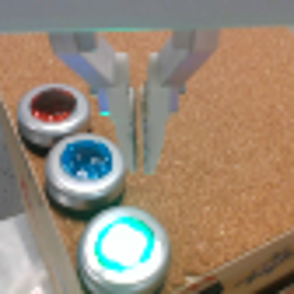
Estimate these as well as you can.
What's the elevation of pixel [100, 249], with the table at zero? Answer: Its height is 39mm.
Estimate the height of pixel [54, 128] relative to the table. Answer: It's 39mm up.
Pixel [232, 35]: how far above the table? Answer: Its height is 0mm.
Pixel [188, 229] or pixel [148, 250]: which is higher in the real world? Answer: It's pixel [148, 250].
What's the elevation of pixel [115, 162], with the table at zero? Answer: It's 40mm up.
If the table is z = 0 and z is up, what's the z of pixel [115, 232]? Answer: It's 39mm up.
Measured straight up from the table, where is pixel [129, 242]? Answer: Its height is 39mm.
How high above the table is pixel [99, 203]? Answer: It's 24mm up.
